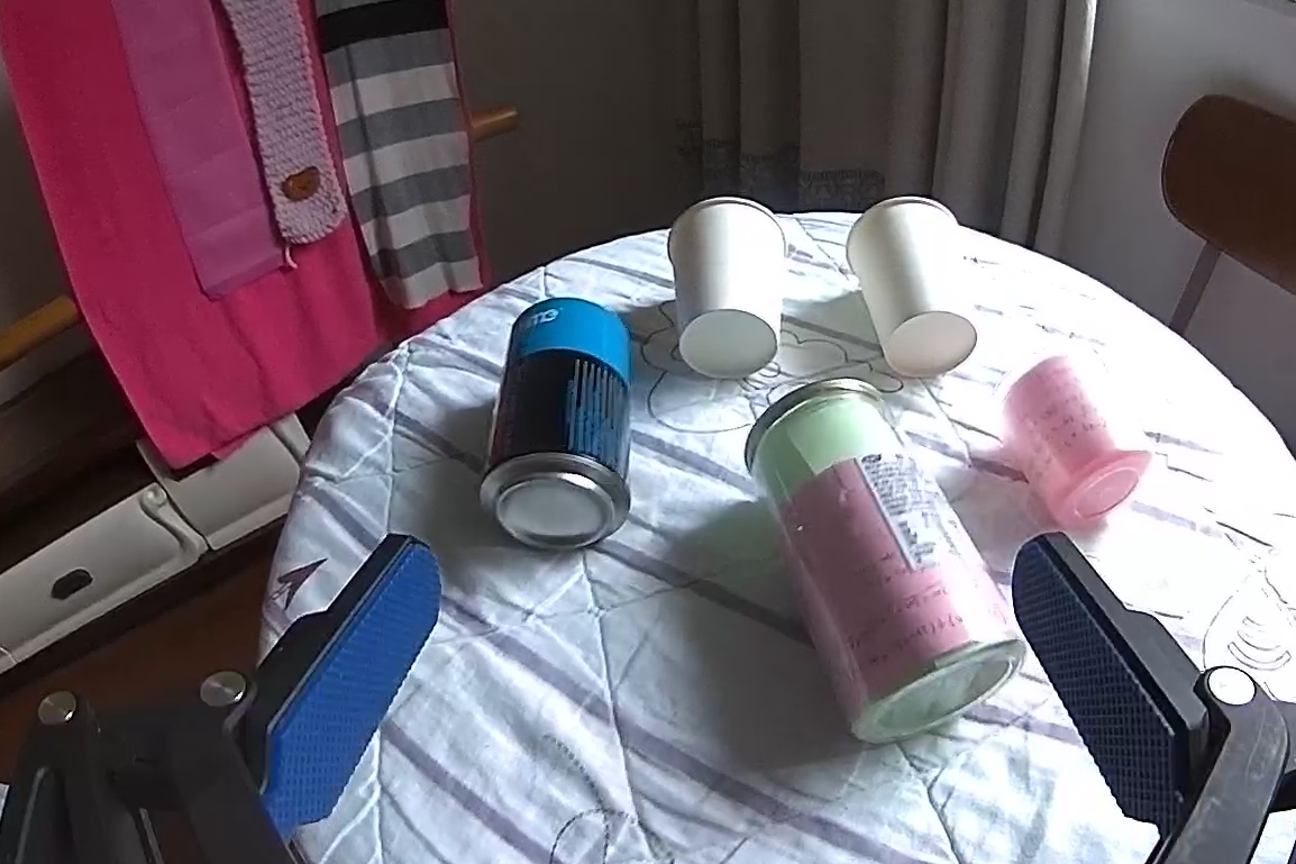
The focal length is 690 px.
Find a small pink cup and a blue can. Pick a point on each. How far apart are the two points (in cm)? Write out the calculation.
Small pink cup: pixel (1083, 464), depth ≈ 25.2 cm
Blue can: pixel (558, 449), depth ≈ 25.9 cm
Offset across the image ≈ 21.0 cm
Depth offset = 25.9 - 25.2 = 0.7 cm
Total distance = sqrt(offset across the image^2 + depth offset^2) = sqrt(21.0^2 + 0.7^2) = 21.0 cm
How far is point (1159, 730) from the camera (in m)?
0.06
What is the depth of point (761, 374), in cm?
37.3
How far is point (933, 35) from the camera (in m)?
0.83
